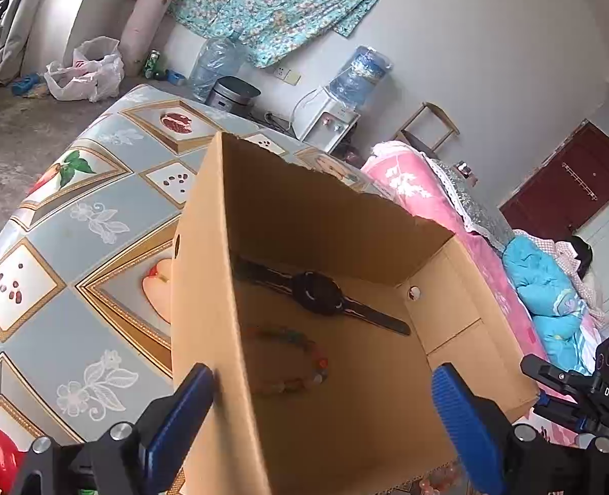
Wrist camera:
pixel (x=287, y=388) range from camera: 22.3 centimeters
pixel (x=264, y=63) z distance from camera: 167.6 centimeters
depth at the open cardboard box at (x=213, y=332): 12.8 centimeters
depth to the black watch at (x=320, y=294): 29.9 centimeters
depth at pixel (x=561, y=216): 216.6 centimeters
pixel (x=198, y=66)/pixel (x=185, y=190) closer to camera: pixel (x=185, y=190)
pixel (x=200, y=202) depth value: 19.5 centimeters
